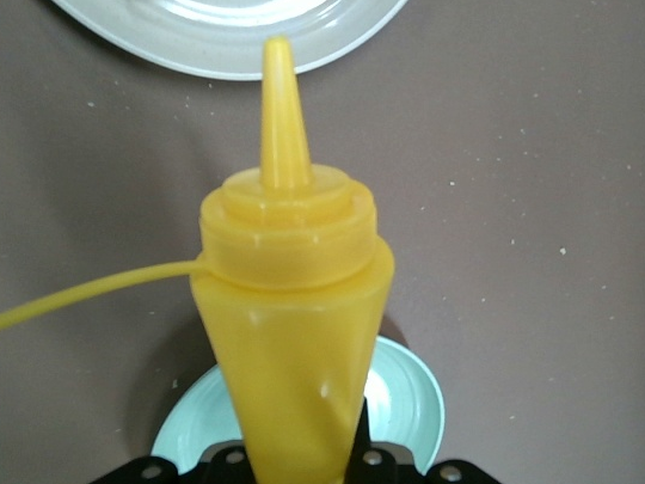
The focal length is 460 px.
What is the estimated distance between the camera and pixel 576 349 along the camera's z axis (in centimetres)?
37.0

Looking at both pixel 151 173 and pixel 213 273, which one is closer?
pixel 213 273

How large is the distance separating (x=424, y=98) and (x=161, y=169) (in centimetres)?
14.7

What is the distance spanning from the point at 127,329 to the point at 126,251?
4.7cm

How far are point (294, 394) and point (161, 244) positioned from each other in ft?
0.574

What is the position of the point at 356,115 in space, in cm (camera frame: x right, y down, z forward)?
(1.9, -6.9, 25.4)

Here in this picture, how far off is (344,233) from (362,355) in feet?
0.094

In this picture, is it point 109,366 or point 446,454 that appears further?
point 446,454

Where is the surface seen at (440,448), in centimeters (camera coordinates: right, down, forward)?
(9.8, 17.2, 37.2)

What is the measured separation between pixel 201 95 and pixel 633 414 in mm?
476

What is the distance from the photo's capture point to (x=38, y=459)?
0.925ft

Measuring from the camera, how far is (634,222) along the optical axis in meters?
0.335

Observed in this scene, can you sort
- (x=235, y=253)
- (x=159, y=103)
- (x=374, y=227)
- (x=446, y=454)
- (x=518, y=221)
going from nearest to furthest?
(x=235, y=253), (x=374, y=227), (x=159, y=103), (x=518, y=221), (x=446, y=454)

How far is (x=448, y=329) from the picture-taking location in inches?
12.88

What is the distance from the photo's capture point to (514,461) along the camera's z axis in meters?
0.404

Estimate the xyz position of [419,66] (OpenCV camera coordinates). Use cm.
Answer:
(5.4, -9.6, 25.3)

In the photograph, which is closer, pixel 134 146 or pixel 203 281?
pixel 203 281

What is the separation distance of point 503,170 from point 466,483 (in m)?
0.229

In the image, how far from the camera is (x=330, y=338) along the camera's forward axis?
0.098 meters

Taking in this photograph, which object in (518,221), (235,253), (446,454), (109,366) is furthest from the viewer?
(446,454)

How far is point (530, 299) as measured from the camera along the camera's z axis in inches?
13.23

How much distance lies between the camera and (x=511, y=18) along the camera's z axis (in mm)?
255

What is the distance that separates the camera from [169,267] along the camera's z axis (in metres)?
0.259
